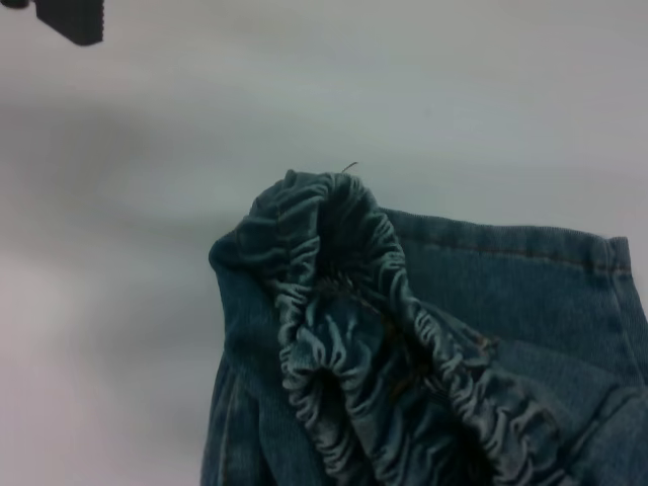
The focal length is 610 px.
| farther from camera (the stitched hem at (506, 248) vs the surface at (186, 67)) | The surface at (186, 67). |
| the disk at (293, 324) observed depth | Not in frame. |
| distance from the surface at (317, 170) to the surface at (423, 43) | 5.3 inches. |
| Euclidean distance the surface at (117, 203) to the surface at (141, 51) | 4.3 inches. |
